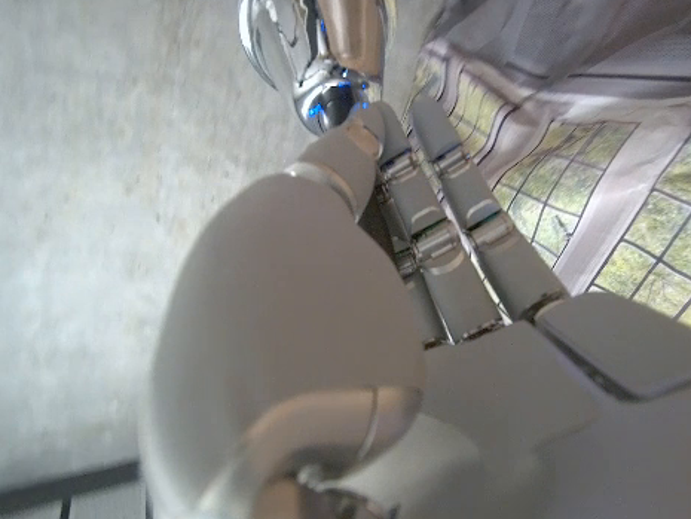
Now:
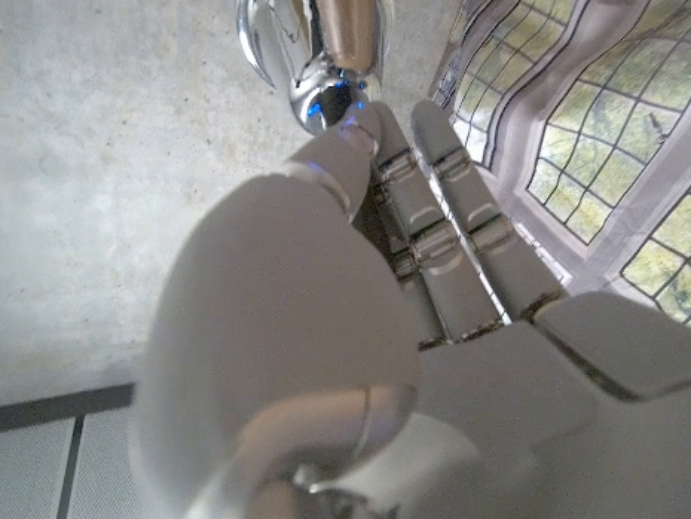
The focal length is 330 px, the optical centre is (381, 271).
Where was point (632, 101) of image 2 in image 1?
[541, 205]
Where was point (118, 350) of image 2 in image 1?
[25, 442]
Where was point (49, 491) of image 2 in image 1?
out of view
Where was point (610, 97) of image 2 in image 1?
[523, 200]
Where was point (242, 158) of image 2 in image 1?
[193, 234]
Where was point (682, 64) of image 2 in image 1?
[575, 179]
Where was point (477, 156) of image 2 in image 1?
hidden
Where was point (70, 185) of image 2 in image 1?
out of view
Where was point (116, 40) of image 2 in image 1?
[68, 124]
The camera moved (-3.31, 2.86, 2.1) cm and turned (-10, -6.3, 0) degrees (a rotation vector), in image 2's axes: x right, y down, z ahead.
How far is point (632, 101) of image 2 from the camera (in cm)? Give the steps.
Match in image 1: (541, 205)
Lens distortion: small, but non-square pixels can throw off triangulation
Depth ≈ 45.9 cm
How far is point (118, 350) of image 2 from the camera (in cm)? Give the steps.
Match in image 1: (25, 442)
Lens distortion: small, but non-square pixels can throw off triangulation
Depth ≈ 105.7 cm
